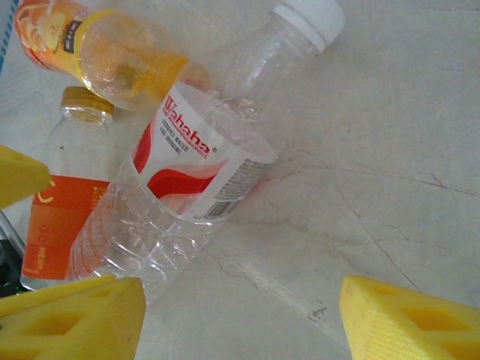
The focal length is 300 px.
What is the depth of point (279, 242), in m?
0.175
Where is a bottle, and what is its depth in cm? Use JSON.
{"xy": [208, 144], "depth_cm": 13.2}
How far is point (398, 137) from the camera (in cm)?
14.4
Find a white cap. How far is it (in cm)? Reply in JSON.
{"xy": [319, 19], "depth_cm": 12.7}
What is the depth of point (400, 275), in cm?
14.1
